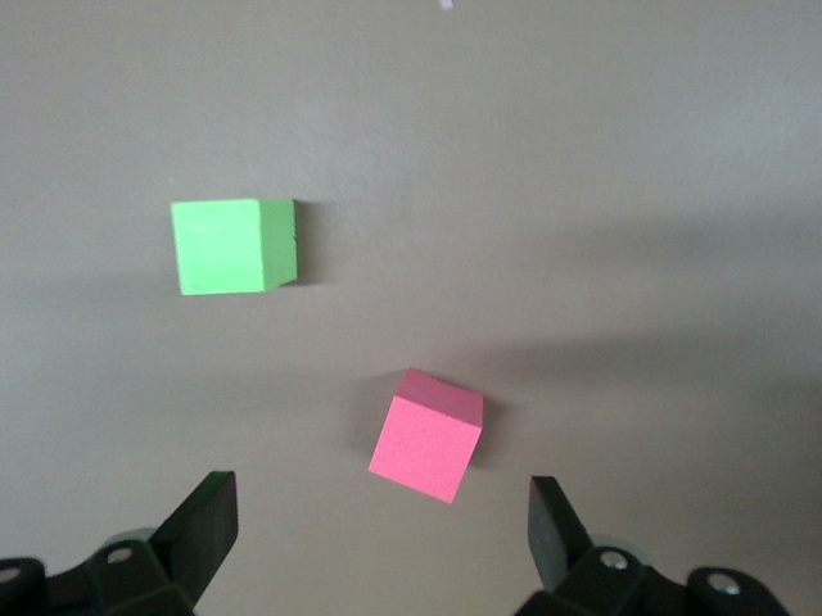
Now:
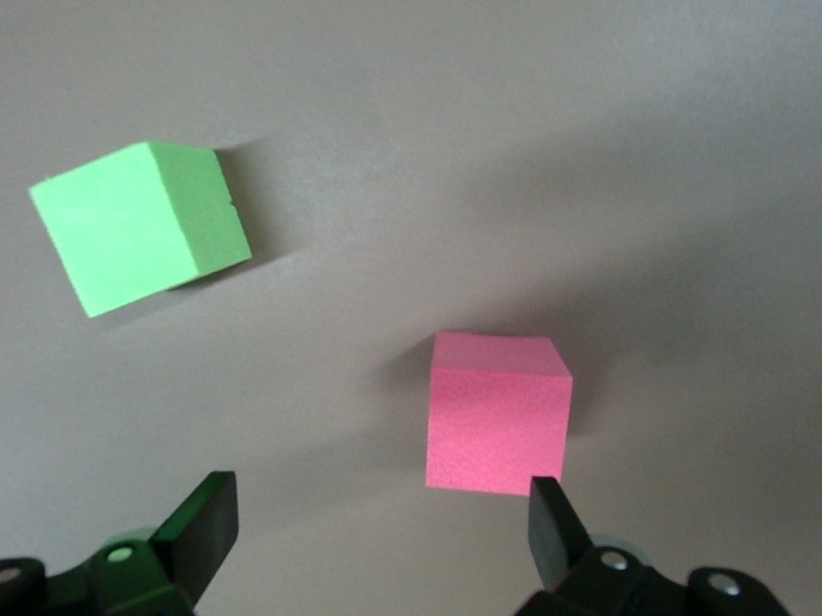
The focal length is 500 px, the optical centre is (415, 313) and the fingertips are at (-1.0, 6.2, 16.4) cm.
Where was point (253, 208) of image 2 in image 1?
[307, 245]
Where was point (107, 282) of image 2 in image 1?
[201, 276]
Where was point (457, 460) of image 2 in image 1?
[393, 462]
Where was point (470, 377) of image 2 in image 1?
[417, 409]
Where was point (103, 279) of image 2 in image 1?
[199, 273]
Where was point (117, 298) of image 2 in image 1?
[204, 288]
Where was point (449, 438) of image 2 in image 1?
[391, 446]
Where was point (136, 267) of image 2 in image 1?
[224, 273]
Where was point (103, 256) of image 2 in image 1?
[205, 259]
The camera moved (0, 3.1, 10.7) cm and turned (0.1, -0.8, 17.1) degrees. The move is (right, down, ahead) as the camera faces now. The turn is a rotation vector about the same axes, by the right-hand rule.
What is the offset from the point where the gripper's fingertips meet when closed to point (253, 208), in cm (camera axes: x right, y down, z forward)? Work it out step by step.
Match in image 1: (307, 245)
Lens distortion: small
Without the rotation = (307, 245) rotated by (-0.1, 0.8, -17.1) degrees = (299, 280)
Shift in y = 280 - 208 = 72 px
Pixels from centre = 280 - 313 = -33 px
Depth = (focal length · move down - pixels from centre · move ahead) / shift = (500 · 3.1 - (-33) · 10.7) / 72 = (1550 - (-353.1)) / 72 = 1903.1 / 72 = 26.4 cm
Right of the camera = (x - centre x) · depth / focal length = (253 - 415) · 26.4 / 500 = -8.6 cm
Down from the camera = (y - centre y) · depth / focal length = (208 - 313) · 26.4 / 500 = -5.5 cm
From the fingertips = (right, down, depth) - fingertips = (-8.6, -5.5, 26.4) - (-1.0, 6.2, 16.4) = (-7.6, -11.7, 10.0) cm
Would closing now pinch that exact spot? no
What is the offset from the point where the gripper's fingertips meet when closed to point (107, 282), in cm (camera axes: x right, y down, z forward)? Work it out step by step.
Match in image 1: (201, 276)
Lens distortion: small
Without the rotation = (201, 276) rotated by (-0.1, 0.8, -17.1) degrees = (208, 340)
Shift in x = 208 - 107 = 101 px
Pixels from centre = 208 - 415 = -207 px
Depth = (focal length · move right - pixels from centre · move ahead) / shift = (500 · 0 - (-207) · 10.7) / 101 = (0 - (-2214.9)) / 101 = 2214.9 / 101 = 21.9 cm
Right of the camera = (x - centre x) · depth / focal length = (107 - 415) · 21.9 / 500 = -13.5 cm
Down from the camera = (y - centre y) · depth / focal length = (282 - 313) · 21.9 / 500 = -1.4 cm
From the fingertips = (right, down, depth) - fingertips = (-13.5, -1.4, 21.9) - (-1.0, 6.2, 16.4) = (-12.5, -7.6, 5.5) cm
Would closing now pinch that exact spot? no
